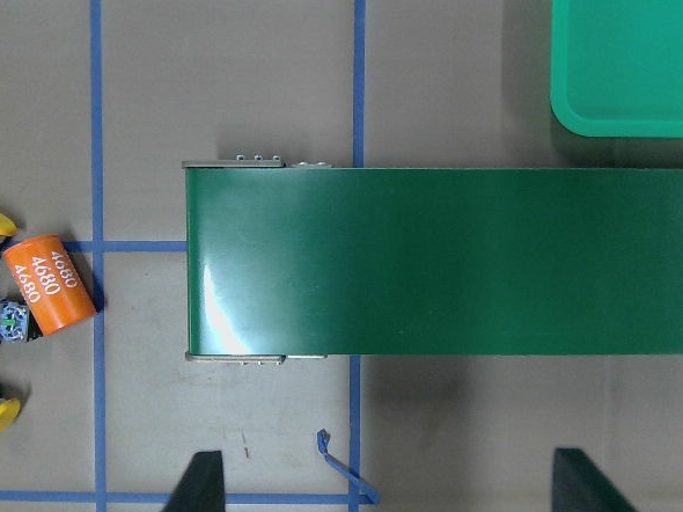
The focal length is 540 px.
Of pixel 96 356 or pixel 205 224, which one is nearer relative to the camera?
pixel 205 224

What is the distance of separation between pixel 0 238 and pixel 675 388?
0.639 m

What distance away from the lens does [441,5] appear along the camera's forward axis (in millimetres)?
488

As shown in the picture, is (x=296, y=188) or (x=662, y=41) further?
(x=662, y=41)

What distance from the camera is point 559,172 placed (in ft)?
1.382

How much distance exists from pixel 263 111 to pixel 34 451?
0.388 meters

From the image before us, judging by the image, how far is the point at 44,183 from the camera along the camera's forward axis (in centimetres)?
50.1

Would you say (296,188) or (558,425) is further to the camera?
(558,425)

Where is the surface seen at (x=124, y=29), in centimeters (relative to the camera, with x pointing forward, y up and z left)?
(49.3, 20.7, 19.8)

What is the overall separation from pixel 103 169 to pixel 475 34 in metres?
0.364

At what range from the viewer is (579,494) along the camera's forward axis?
0.128 m

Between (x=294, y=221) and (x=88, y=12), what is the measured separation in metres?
0.282

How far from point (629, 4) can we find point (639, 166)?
147 mm

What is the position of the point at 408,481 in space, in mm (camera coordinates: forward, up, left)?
(508, -215, -63)

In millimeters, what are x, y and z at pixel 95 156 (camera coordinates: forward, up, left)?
(499, 91, 227)

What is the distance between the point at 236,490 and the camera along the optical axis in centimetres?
51.1

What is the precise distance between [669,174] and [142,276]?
46.1 cm

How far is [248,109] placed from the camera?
0.495m

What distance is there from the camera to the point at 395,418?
50.5 centimetres

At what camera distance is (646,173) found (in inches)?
16.54

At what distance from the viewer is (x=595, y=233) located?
0.423m
